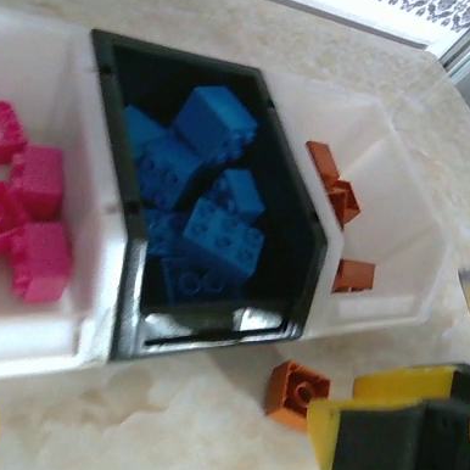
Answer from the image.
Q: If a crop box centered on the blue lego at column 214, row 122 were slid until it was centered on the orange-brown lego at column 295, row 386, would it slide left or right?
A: right
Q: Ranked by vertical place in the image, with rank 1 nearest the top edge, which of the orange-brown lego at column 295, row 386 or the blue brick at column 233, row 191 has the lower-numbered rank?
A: the blue brick
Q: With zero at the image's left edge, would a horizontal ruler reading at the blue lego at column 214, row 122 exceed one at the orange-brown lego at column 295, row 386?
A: no
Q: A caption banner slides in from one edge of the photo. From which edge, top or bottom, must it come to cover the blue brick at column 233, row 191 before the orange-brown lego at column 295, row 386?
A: top
